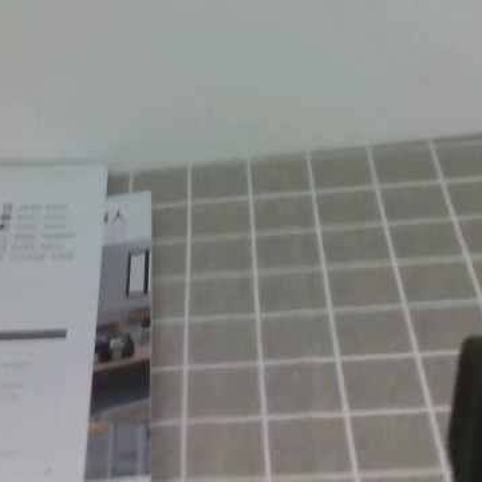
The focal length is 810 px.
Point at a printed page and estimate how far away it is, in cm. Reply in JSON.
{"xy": [118, 442], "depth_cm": 48.1}
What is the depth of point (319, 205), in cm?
61.9
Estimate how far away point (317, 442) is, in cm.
47.5
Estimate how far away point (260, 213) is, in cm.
62.0
